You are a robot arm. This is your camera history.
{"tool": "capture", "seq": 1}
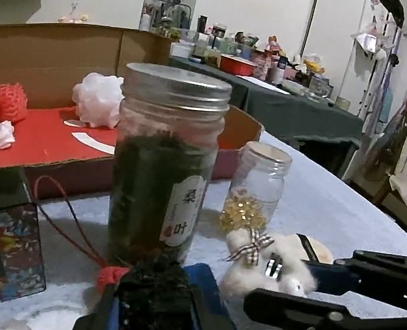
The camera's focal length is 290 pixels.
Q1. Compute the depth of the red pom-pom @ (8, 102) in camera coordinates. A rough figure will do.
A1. About 0.29 m

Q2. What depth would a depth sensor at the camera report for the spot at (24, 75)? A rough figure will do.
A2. About 0.36 m

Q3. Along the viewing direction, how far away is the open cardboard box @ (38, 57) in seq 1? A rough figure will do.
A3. About 0.36 m

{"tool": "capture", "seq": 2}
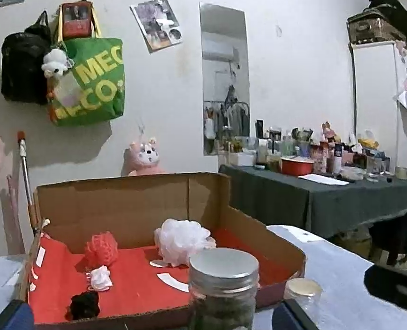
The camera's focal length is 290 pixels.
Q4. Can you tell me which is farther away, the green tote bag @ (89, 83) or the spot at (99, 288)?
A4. The green tote bag @ (89, 83)

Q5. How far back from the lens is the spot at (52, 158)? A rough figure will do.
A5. About 1.21 m

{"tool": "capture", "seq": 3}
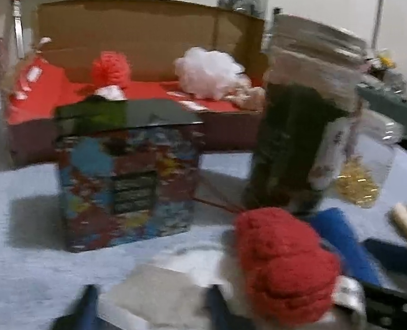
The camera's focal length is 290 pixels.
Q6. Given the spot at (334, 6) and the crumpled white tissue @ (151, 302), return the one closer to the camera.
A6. The crumpled white tissue @ (151, 302)

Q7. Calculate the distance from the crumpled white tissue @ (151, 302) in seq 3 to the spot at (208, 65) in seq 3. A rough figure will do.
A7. About 0.34 m

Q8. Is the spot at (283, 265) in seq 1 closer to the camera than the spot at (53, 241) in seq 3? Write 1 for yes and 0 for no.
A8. 0

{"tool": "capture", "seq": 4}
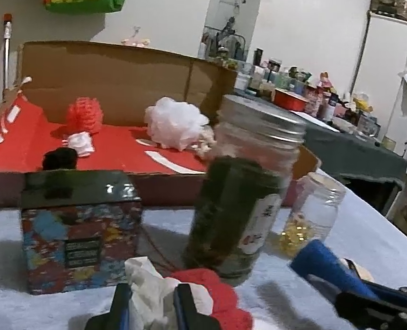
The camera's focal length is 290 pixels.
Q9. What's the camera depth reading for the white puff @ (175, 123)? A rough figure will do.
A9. About 0.41 m

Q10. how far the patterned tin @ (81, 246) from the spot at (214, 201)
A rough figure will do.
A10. About 0.09 m

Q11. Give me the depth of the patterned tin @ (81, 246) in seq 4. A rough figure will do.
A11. About 0.15 m

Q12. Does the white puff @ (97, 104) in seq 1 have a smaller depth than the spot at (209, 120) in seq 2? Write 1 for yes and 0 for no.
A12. 1

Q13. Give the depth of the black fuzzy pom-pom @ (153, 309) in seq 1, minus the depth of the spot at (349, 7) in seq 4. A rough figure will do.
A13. -1.61 m

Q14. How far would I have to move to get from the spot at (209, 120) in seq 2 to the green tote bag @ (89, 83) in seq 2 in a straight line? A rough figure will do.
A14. About 0.67 m

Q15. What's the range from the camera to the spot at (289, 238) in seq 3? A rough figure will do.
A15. About 0.13 m

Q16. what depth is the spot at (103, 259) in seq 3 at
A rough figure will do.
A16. About 0.13 m

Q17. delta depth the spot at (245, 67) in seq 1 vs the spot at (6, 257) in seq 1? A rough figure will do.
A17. About 1.16 m

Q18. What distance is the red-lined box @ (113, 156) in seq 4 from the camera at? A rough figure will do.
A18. About 0.35 m

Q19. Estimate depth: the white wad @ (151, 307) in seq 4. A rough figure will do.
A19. About 0.11 m

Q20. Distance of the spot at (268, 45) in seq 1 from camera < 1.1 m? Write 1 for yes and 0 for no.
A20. 0

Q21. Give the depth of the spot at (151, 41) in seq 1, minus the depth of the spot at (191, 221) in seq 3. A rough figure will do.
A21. 0.29 m

